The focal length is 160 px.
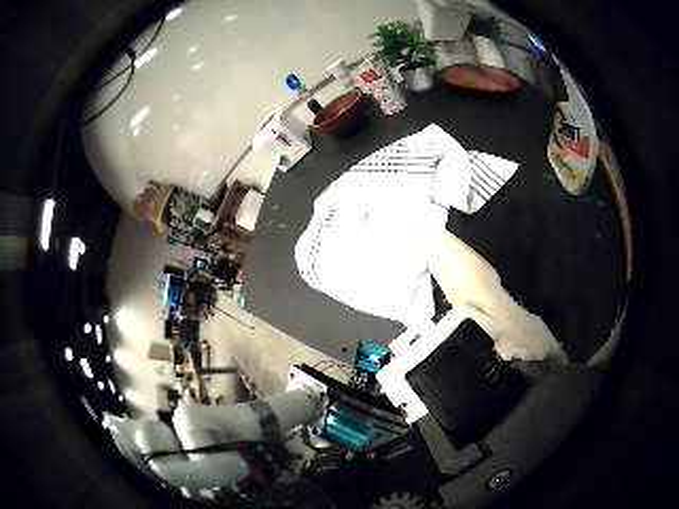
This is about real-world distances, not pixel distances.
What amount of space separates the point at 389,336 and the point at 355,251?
0.147 meters

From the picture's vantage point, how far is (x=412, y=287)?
20.0 cm

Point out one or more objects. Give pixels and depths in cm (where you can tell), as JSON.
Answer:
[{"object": "potted plant", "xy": [408, 51]}, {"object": "cloth", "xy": [382, 227], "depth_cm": 25.5}, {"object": "brown bowl", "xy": [342, 111]}]

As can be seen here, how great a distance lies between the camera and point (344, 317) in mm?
270

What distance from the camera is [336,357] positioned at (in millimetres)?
252

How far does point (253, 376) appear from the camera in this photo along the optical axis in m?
1.541

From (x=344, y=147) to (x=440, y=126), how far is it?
27.1cm

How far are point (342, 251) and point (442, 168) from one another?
0.698ft

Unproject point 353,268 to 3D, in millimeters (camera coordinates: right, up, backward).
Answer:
(26, -29, -269)

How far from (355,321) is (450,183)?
260 mm

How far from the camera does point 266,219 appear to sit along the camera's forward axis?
0.585 m

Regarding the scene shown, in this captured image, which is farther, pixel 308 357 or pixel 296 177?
pixel 308 357

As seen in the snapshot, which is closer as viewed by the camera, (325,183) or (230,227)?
(325,183)

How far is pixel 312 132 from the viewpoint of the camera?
62.1 cm

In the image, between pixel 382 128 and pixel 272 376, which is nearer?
pixel 382 128

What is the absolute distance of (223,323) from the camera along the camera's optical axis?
2.452 metres

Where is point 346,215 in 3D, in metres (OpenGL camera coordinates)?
(0.017, 0.068, -0.301)

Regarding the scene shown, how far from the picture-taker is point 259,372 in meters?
1.495
